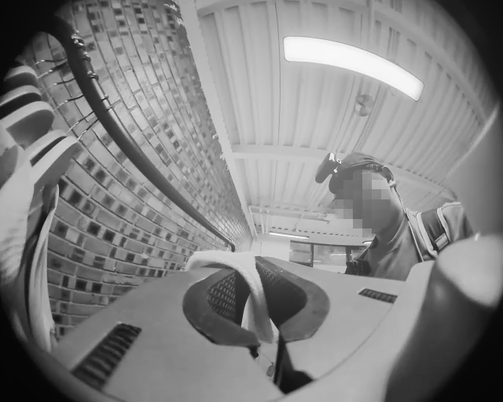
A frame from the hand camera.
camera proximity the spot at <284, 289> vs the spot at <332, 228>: spot at <284, 289>
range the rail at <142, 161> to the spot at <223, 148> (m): 1.2
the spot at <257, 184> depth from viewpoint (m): 2.4
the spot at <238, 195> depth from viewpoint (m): 2.0
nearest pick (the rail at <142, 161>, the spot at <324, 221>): rail at <142, 161>
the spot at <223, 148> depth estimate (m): 1.2
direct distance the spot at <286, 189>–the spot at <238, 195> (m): 1.0
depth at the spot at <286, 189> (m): 2.3
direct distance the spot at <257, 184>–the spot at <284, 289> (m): 2.4
